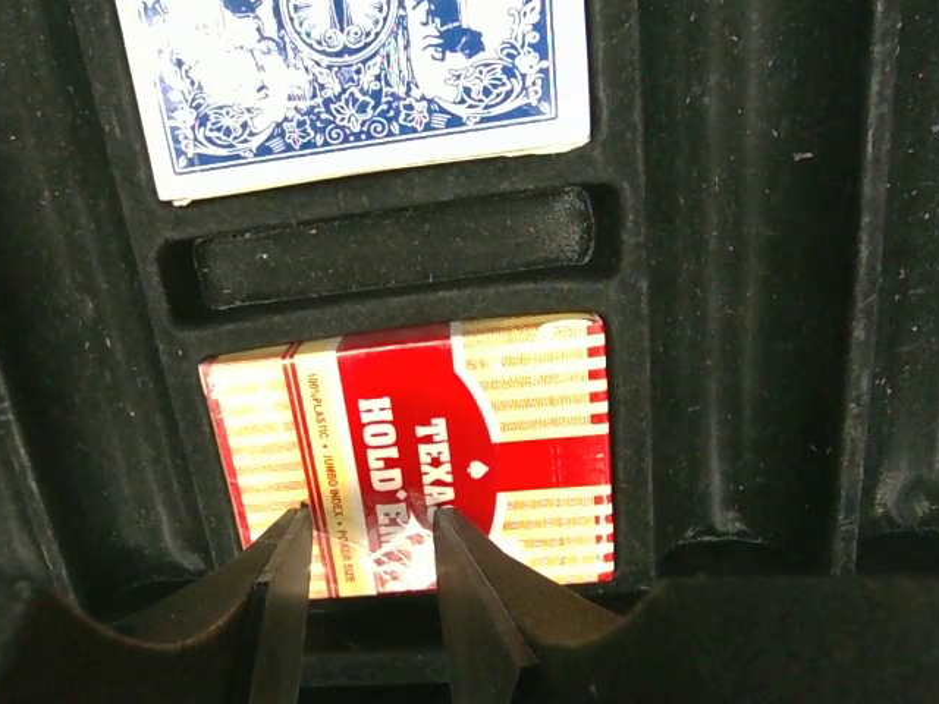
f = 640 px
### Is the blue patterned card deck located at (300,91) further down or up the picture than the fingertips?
up

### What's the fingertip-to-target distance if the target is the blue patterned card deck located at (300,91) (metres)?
approx. 0.093 metres

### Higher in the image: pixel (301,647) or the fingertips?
the fingertips

